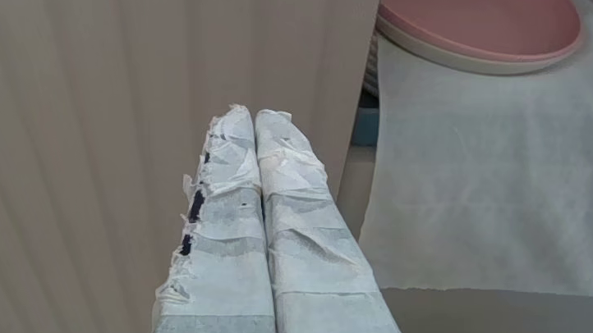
Estimate the distance between the camera and the ribbed cabinet door near column 11, row 63.
33.2 cm, roughly.
Distance of the spot at pixel column 587, row 107 from the lens?
Approximately 45.7 cm.
Out of the spot at pixel column 200, row 46 and the spot at pixel column 532, row 42, which one is the farther away?
the spot at pixel column 532, row 42
For this image, determine the depth of the spot at pixel column 114, row 228.
Estimated at 46.0 cm.
Depth estimate for the spot at pixel column 289, row 91, please.
Estimated at 37.2 cm.
distance from camera to the spot at pixel column 328, row 41?
The depth is 34.7 cm.
Any idea how far the ribbed cabinet door near column 11, row 63 is from the spot at pixel column 114, row 228?
~18.1 cm
